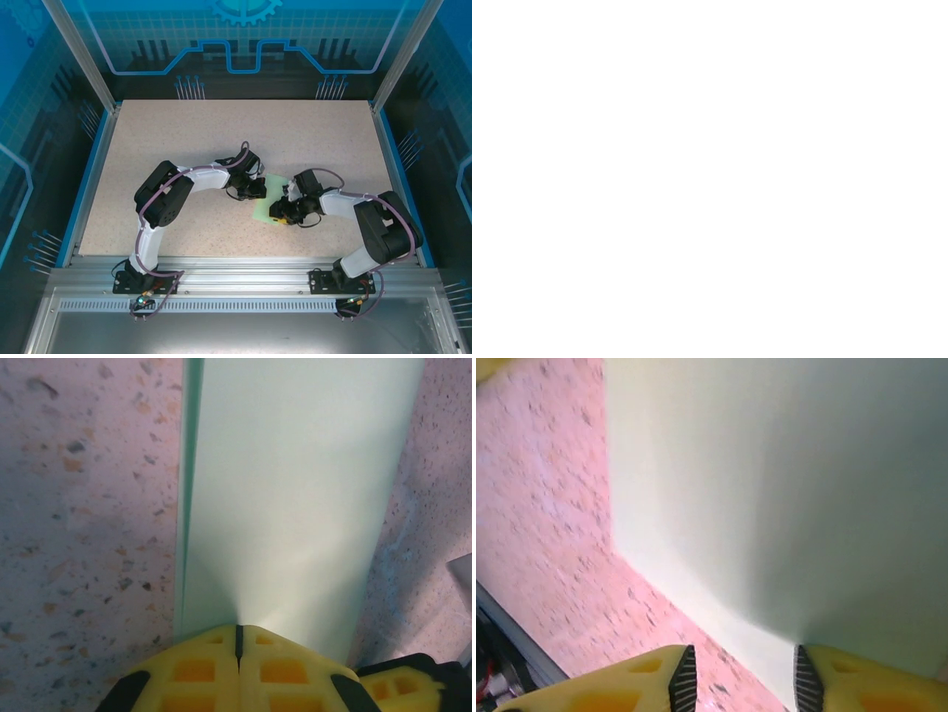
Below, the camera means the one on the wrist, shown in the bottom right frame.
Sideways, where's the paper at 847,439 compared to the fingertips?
right by 0.6 inches
